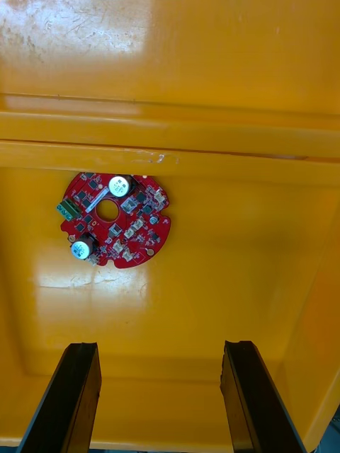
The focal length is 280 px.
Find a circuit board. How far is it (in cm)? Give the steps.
Position in the image: (139, 228)
Endpoints: (64, 217), (170, 224)
Size in the image = √((170 - 64)² + (224 - 217)²) = 106 px
Real size ≈ 8.6 cm
Distance = focal length × real size / size in the image = 280 × 8.6 / 106 = 22.7 cm
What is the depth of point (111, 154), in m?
0.154
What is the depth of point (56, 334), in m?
0.301
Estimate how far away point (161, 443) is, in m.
0.274
